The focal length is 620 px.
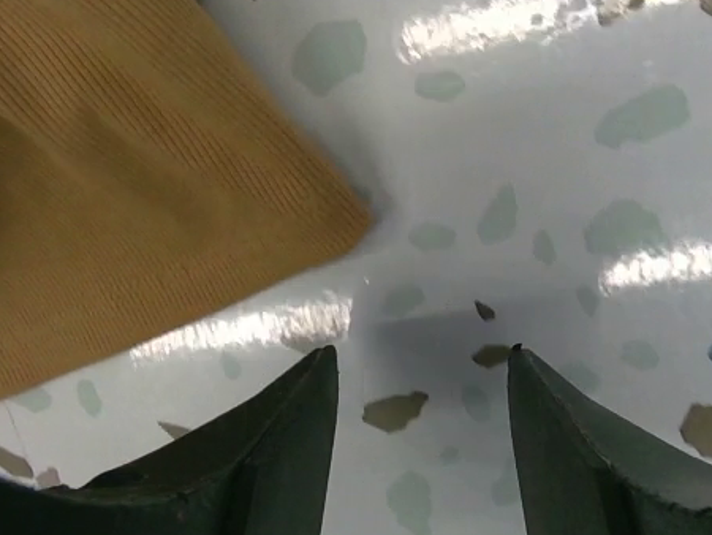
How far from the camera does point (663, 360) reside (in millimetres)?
148

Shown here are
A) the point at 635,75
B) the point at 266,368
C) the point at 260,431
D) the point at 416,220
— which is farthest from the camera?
the point at 266,368

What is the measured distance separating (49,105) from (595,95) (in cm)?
12.4

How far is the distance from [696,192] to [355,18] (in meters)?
0.09

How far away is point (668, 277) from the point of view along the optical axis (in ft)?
0.47

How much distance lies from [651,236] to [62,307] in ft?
0.51

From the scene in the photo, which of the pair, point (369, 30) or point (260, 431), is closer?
point (260, 431)

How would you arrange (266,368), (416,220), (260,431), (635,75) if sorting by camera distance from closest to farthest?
1. (260,431)
2. (635,75)
3. (416,220)
4. (266,368)

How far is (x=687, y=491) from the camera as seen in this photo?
0.201 ft

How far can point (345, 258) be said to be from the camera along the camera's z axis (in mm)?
161

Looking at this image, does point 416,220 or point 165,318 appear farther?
point 165,318

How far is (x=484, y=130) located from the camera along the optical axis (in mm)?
145

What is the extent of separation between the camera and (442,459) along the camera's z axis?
169mm

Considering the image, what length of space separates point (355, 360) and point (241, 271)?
0.124 ft

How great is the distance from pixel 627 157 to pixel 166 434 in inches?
5.81

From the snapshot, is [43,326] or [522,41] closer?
[522,41]

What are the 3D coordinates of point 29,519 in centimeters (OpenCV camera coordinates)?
(-2.1, 1.7, 4.2)

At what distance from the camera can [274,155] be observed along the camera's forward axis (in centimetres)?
14.5

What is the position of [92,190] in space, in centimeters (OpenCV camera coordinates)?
(-6.5, -1.9, 16.4)

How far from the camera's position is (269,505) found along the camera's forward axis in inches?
3.41

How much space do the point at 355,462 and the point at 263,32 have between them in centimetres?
11.5

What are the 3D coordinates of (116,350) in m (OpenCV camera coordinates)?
(-0.066, 0.023, 0.181)

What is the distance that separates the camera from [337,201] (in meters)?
0.15
